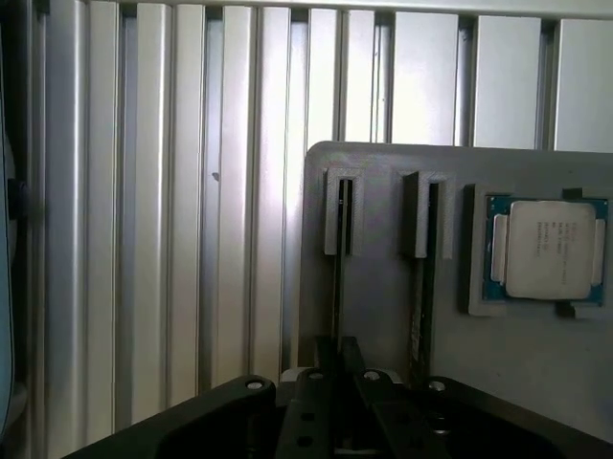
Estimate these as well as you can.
> Estimate how far from the lens the grey holder @ (378, 316) is. [inches] No need to be exact. Just the number.
7
> Say how far the spot at pixel (181, 36) is from the spot at pixel (105, 260). [inches] No need to be exact. Just the number.
4
> Tell me how far into the scene the spot at pixel (105, 260) sits, measured from the camera. [inches] No need to be exact. Just the number.
7
> How far does the ram @ (337, 269) lie from the point of view of this shot in inches? No need to be exact. Just the number.
6
> Measure the straight-line distance from the ram @ (337, 269) to the spot at pixel (532, 180). [inches] No need to be exact. Just the number.
4
> I want to know how far the CPU @ (546, 251) is from the camera. [inches] No need to be exact. Just the number.
6
